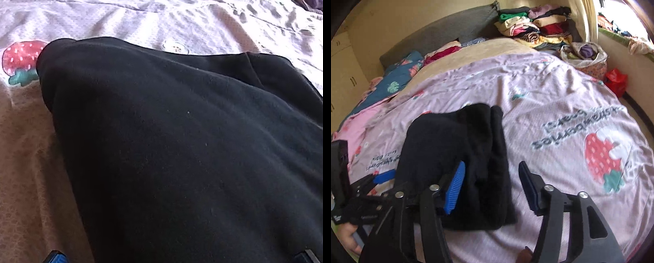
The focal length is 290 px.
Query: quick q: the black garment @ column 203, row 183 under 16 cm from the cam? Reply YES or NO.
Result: YES.
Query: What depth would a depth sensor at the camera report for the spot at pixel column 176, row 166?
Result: About 12.2 cm.
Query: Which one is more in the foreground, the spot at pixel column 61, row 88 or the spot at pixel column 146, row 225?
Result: That's the spot at pixel column 146, row 225.
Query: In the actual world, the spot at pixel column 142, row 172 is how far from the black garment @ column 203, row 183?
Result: Around 2.6 cm, point to point.
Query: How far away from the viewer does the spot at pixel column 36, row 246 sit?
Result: Roughly 13.7 cm.
